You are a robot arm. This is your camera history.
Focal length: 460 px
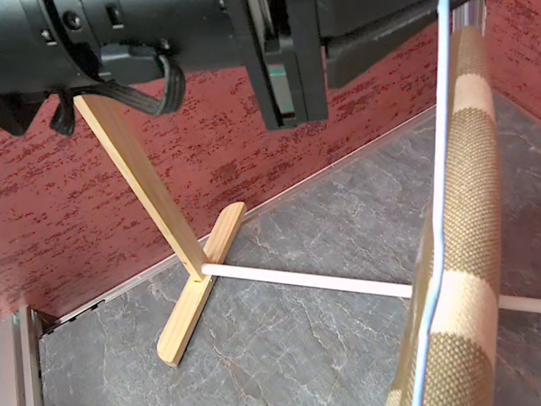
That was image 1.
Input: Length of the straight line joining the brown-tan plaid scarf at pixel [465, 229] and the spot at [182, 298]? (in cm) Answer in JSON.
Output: {"result_cm": 44.1}
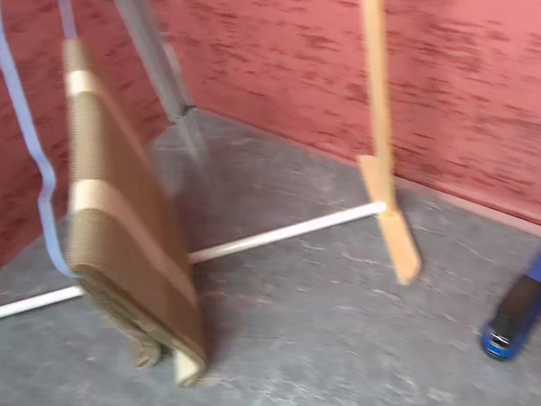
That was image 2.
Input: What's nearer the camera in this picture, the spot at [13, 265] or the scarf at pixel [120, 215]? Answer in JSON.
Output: {"result": "scarf at pixel [120, 215]"}
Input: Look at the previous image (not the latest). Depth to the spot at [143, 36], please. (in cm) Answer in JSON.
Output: {"result_cm": 17.2}
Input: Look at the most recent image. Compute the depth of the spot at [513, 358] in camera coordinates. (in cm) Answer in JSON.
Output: {"result_cm": 43.5}
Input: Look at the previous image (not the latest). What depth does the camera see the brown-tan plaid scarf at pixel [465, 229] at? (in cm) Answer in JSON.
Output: {"result_cm": 19.2}
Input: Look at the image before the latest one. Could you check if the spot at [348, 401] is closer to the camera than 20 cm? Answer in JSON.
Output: {"result": false}
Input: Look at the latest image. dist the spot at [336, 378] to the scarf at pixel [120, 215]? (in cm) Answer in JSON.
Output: {"result_cm": 26.4}
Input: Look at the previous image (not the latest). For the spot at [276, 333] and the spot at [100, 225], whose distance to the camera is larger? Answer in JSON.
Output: {"result": "spot at [100, 225]"}
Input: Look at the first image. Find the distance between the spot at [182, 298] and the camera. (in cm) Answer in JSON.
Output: {"result_cm": 57.8}
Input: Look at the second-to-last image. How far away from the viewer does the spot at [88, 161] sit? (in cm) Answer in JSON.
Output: {"result_cm": 59.3}
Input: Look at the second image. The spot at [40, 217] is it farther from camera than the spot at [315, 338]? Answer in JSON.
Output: {"result": true}
